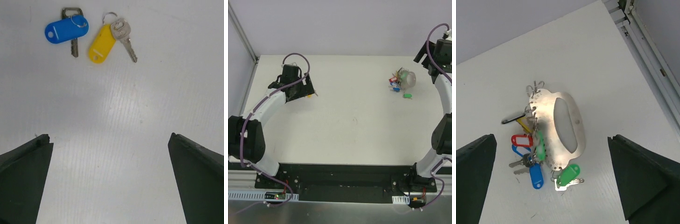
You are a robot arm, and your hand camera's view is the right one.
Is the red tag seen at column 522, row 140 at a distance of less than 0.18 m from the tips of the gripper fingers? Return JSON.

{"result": false}

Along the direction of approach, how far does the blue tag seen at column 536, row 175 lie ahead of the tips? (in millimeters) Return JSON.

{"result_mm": 66}

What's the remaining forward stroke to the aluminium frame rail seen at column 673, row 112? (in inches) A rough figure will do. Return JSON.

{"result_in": 7}

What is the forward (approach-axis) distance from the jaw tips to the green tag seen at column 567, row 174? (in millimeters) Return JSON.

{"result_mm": 65}

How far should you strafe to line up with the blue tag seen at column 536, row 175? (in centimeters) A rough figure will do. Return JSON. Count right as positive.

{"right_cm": -3}

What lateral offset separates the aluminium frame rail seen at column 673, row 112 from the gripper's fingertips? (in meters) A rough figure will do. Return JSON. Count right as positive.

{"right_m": 0.23}

